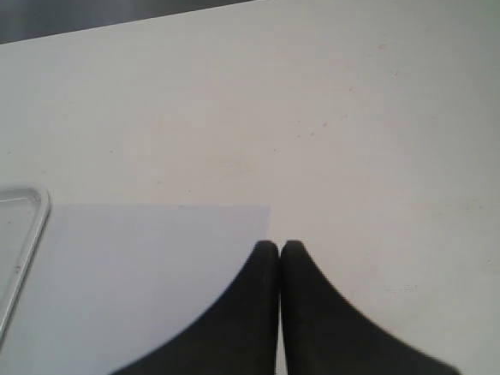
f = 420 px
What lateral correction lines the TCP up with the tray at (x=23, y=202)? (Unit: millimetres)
Close to 213 mm to the left.
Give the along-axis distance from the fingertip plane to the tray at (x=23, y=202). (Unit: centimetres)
It's 24 cm.
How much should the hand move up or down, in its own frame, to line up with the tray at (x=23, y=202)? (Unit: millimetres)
You'd move 73 mm down.
